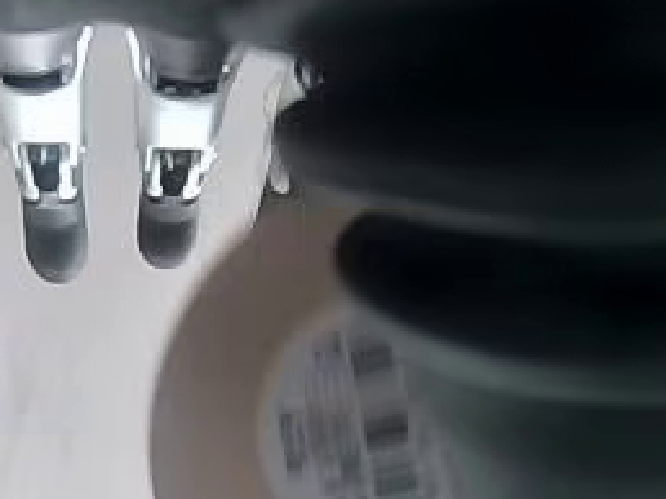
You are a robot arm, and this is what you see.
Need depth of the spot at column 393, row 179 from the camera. around 2.6 inches
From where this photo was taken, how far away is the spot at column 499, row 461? around 3.0 inches
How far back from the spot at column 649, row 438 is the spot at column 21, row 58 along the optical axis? around 2.3 inches
